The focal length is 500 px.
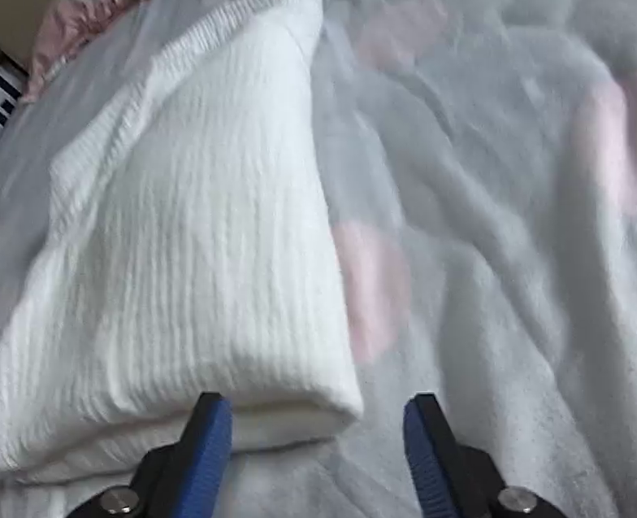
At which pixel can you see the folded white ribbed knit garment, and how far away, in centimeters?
(194, 245), 19.3 centimeters

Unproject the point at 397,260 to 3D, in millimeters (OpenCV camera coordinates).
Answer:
(32, 1, 197)

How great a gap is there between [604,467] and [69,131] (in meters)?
0.687

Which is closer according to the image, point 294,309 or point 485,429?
point 485,429

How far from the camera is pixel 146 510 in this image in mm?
73

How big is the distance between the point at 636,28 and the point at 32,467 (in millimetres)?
385

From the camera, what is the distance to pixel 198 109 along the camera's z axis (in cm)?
24.7

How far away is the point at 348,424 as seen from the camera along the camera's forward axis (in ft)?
0.536

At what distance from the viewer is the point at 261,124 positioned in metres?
0.222

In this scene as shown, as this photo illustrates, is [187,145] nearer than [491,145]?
No

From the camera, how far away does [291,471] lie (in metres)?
0.173

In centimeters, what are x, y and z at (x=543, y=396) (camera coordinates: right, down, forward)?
(6.8, 4.1, 13.5)

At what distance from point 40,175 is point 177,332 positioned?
21.07 inches

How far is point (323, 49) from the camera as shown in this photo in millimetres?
325

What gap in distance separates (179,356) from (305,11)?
10.09 inches

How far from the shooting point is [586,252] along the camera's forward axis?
15.0 centimetres

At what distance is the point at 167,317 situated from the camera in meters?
0.183
